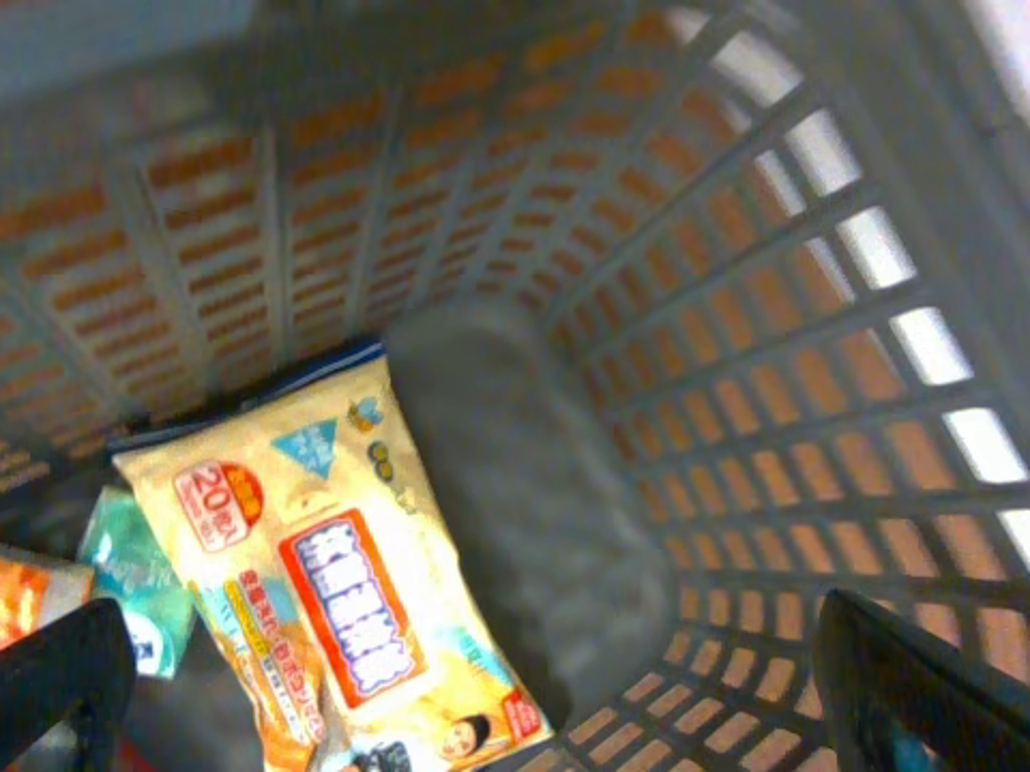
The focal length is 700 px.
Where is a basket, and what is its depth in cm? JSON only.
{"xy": [694, 221], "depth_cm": 27.5}
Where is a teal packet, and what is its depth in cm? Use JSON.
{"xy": [136, 577], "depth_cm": 30.0}
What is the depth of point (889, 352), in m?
0.232
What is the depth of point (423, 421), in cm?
37.1
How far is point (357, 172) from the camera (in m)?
0.204
